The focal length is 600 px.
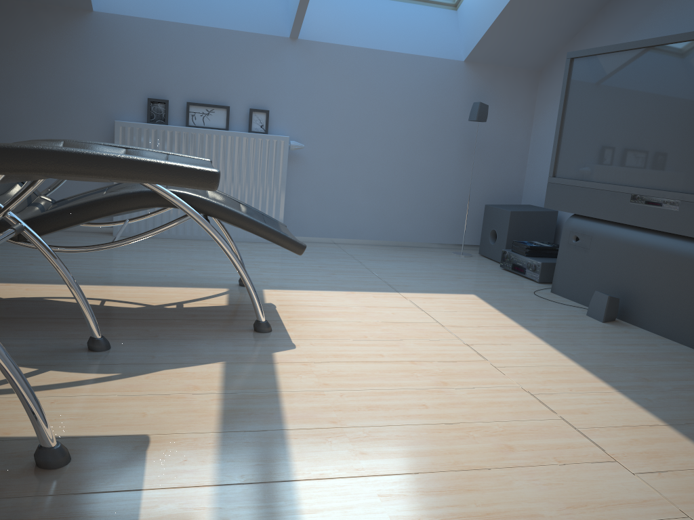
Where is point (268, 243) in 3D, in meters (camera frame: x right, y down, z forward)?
(-0.59, -0.12, 4.51)

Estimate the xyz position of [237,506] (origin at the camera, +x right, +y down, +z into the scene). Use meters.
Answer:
(-0.23, 0.53, 1.28)

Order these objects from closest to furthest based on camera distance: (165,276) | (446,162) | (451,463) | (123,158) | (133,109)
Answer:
(123,158) < (451,463) < (165,276) < (133,109) < (446,162)

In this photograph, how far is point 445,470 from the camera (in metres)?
1.50

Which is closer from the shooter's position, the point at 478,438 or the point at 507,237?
the point at 478,438

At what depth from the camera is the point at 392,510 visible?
1319 millimetres

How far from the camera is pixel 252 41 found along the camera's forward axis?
431 cm

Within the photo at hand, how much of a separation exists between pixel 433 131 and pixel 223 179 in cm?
170

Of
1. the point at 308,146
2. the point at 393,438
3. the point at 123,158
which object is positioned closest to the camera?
the point at 123,158

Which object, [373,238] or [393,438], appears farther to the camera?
[373,238]

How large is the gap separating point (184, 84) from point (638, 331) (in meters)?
3.30

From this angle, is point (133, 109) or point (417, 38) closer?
point (133, 109)

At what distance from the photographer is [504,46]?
15.0ft

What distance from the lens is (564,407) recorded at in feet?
6.42

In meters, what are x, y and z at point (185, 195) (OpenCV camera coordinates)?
(-0.62, -0.25, 2.31)

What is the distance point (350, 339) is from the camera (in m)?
2.45

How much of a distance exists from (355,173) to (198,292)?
210 cm

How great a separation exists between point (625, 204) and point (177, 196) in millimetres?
2317

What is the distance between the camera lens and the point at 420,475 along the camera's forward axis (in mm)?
1469

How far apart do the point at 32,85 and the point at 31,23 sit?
0.40 m

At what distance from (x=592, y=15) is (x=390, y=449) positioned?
3.85m

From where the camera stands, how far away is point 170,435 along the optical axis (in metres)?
1.56

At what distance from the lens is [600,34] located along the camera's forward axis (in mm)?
4204
